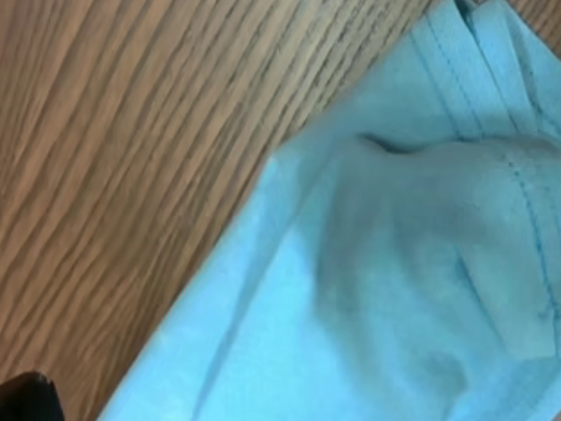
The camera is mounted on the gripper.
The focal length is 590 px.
<question>Tell me the distance from the viewpoint to the T-shirt at (482,247).
1. 12.8in
2. 6.1in</question>
<answer>2</answer>
<question>Tell me the distance from the viewpoint to the surface at (489,303).
1. 6.4in
2. 11.9in
3. 3.4in
4. 22.3in</question>
<answer>1</answer>
<question>Tell me the distance from the viewpoint to the surface at (90,58).
1. 15.9in
2. 8.8in</question>
<answer>2</answer>
<question>Tell me the distance from the viewpoint to the surface at (405,83).
1. 6.7in
2. 10.7in
3. 4.2in
4. 2.6in</question>
<answer>1</answer>
<question>Tell me the distance from the viewpoint to the surface at (160,364).
1. 9.7in
2. 28.5in
3. 16.6in
4. 5.7in</question>
<answer>1</answer>
<question>Tell me the distance from the viewpoint to the surface at (445,13).
1. 23.3in
2. 12.2in
3. 6.4in</question>
<answer>3</answer>
<question>Kindly provide the distance between the surface at (160,364) and the surface at (489,303).
1. 2.5in
2. 8.4in
3. 3.7in
4. 5.6in</question>
<answer>4</answer>
<question>How far back from the lens is the surface at (502,315)?
1. 6.4in
2. 13.1in</question>
<answer>1</answer>
